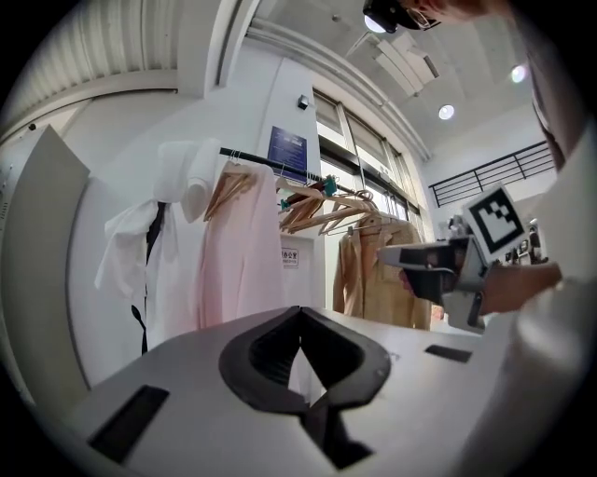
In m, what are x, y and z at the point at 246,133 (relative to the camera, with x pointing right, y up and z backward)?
(-0.356, 0.707, -0.792)

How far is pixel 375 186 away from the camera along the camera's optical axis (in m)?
1.68

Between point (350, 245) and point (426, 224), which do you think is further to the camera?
point (426, 224)

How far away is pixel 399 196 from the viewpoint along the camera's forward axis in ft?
6.11

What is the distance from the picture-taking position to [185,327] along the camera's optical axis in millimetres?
245

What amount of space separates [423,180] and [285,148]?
306.4cm

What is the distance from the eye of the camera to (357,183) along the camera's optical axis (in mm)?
1495

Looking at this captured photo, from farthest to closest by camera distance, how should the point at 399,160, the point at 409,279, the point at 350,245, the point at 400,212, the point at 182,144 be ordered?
the point at 399,160
the point at 400,212
the point at 350,245
the point at 182,144
the point at 409,279

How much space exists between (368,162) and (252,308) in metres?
2.17

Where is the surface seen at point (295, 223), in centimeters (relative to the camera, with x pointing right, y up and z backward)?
(-2.0, 7.1, -67.1)

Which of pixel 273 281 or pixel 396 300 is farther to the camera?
pixel 396 300

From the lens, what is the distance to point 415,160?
7.494 feet

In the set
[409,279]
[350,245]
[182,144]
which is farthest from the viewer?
[350,245]

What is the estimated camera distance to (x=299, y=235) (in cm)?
88.1

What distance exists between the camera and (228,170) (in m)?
0.38

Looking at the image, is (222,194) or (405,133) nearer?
(222,194)

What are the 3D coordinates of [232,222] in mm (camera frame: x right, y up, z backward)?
(-159, 38, -316)

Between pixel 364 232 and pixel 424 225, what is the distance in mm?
2427

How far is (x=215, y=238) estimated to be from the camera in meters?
0.42

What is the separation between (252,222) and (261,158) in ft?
1.20

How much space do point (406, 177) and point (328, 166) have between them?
216.1 cm

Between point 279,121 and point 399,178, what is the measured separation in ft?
7.43

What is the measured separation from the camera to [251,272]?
20.2cm
